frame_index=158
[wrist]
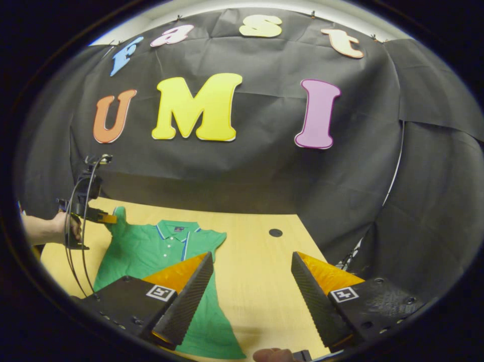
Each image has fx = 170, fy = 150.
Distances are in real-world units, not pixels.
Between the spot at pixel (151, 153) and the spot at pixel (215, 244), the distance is 46.3 centimeters.
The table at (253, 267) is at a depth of 39.9 centimeters.
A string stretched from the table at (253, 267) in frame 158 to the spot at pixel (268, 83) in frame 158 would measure 69.0 centimeters.
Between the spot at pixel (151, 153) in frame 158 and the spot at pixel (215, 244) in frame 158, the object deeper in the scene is the spot at pixel (151, 153) in frame 158.
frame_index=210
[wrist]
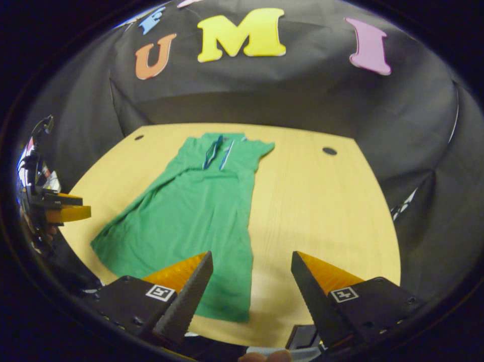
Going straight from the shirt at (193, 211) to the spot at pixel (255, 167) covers 19.4 centimeters.
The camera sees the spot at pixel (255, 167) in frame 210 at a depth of 40.4 centimeters.
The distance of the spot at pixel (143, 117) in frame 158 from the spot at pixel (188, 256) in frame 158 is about 61.8 centimeters.
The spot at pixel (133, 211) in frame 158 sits 60.4 centimeters from the camera.
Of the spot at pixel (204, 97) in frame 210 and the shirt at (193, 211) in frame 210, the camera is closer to the shirt at (193, 211) in frame 210.
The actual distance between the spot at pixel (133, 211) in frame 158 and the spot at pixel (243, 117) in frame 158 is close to 64.7 centimeters.
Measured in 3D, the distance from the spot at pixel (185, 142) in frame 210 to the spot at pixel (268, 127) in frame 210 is 33.4 centimeters.
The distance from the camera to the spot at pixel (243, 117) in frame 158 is 52.3 centimeters.
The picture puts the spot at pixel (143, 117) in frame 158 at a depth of 52.4 centimeters.
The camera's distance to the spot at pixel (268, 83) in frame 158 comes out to 47.6 centimeters.
